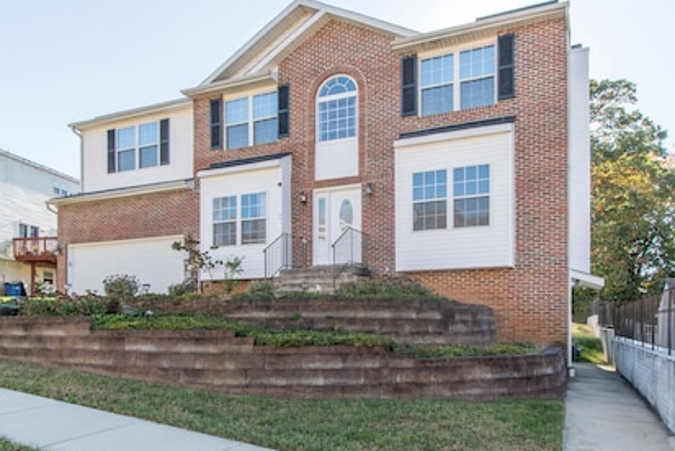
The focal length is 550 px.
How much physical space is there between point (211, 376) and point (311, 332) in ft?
5.33

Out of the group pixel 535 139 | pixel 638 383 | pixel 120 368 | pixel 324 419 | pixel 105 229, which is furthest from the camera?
pixel 105 229

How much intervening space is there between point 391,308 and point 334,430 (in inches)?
141

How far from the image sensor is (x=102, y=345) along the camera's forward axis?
864 cm

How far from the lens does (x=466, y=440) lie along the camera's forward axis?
19.0 feet

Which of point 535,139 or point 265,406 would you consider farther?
point 535,139

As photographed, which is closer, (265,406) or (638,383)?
(265,406)

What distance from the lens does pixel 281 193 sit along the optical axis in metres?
14.1

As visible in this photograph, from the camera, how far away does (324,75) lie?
46.6 ft

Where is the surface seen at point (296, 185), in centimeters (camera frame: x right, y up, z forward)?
(-106, 105, 1424)

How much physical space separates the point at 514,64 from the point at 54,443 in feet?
36.3

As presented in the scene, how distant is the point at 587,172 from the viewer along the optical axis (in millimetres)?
13705

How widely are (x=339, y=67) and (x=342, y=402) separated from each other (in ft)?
30.5

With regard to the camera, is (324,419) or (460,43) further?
(460,43)

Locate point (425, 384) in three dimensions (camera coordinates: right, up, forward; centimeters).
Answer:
(121, -218, 766)

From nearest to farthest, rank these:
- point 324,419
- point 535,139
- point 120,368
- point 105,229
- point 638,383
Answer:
1. point 324,419
2. point 120,368
3. point 638,383
4. point 535,139
5. point 105,229

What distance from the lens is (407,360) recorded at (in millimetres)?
7716

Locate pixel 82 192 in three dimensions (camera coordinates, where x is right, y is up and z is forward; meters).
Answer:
(-8.35, 1.11, 17.95)

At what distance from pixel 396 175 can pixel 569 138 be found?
383 centimetres

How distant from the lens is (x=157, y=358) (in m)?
8.21

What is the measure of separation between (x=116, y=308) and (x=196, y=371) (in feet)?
11.2

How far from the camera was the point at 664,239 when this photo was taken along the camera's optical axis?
2377 cm

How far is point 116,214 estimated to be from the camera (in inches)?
669
